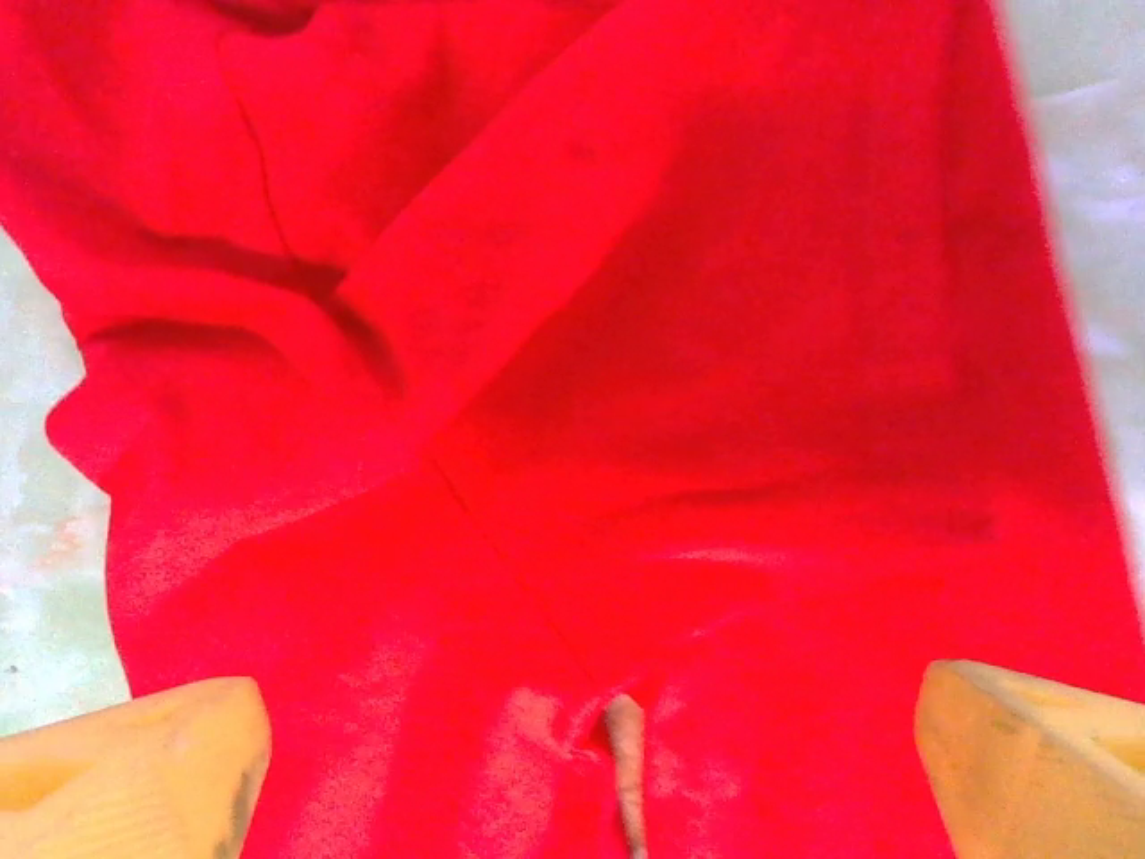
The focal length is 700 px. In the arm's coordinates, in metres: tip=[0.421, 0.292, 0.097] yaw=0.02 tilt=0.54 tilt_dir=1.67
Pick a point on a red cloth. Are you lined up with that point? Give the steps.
Red cloth: at (559, 353)
Going straight down, the gripper lands at: (604, 621)
Gap right in the image ~ -0.009 m
Gap up in the image ~ 0.062 m
Image right, in the arm's axes = (cos(yaw), sin(yaw)) = (cos(0.02), sin(0.02)) = (1.000, 0.020)
Image up, in the arm's axes = (-sin(yaw), cos(yaw)) = (-0.020, 1.000)
Move = gap right * image right + gap up * image up = -0.009 * (1.000, 0.020) + 0.062 * (-0.020, 1.000) = (-0.010, 0.062) m
Target = tip + move = (0.421, 0.292) + (-0.010, 0.062) = (0.411, 0.354) m
Distance to move = sqrt((-0.010)**2 + 0.062**2) = 0.063 m
Lined up (within 0.02 m)? 0.063 >= 0.02, so no
